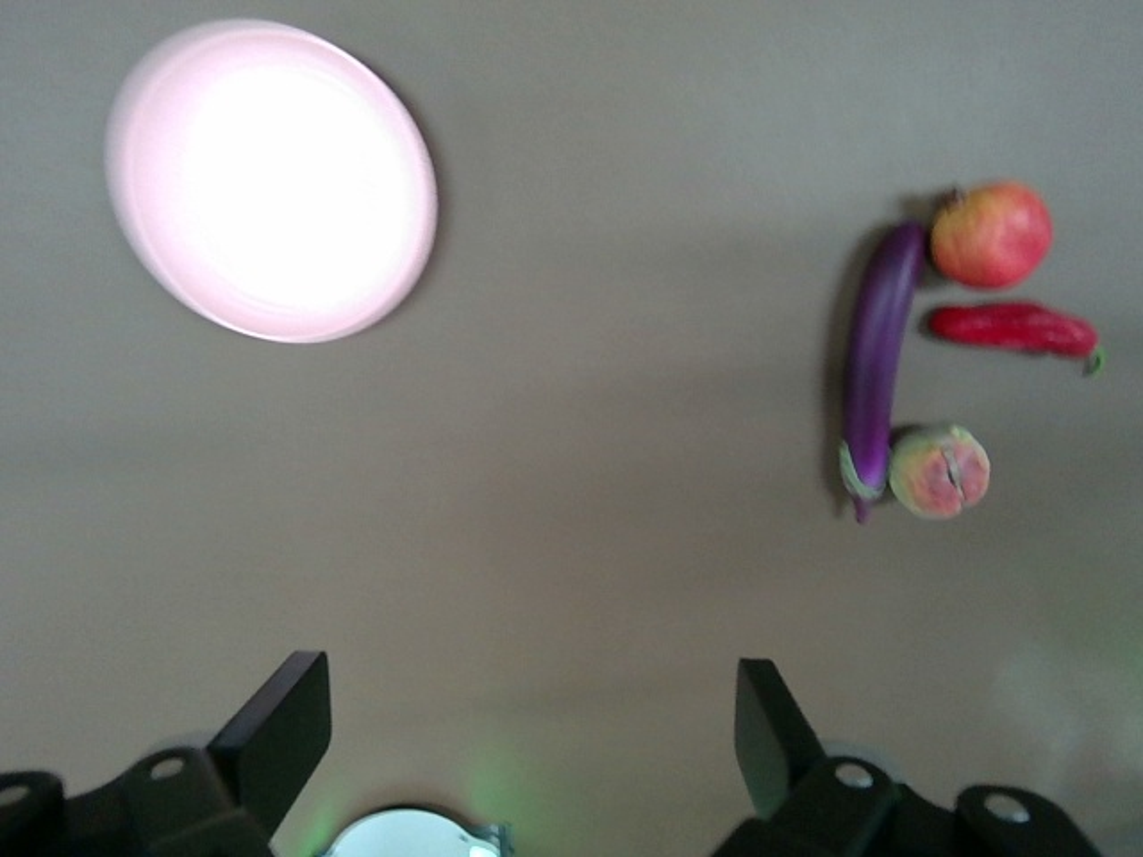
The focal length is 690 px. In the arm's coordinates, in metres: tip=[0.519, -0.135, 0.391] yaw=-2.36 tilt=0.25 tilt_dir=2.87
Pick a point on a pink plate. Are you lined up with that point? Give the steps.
Pink plate: pixel (270, 179)
Going straight down, the gripper lands at: (499, 368)
Error right in the image ≈ -0.149 m
Error up in the image ≈ 0.141 m
Image right, in the arm's axes = (cos(yaw), sin(yaw)) = (cos(-2.36), sin(-2.36)) = (-0.710, -0.704)
Image up, in the arm's axes = (-sin(yaw), cos(yaw)) = (0.704, -0.710)
Move = error right · image right + error up · image up = -0.149 · (-0.710, -0.704) + 0.141 · (0.704, -0.710) = (0.205, 0.005) m
New position = tip + move = (0.519, -0.135) + (0.205, 0.005) = (0.724, -0.130) m
Distance to move = √(0.205² + 0.005²) = 0.205 m
Lined up (within 0.02 m)? 0.205 ≥ 0.02, so no
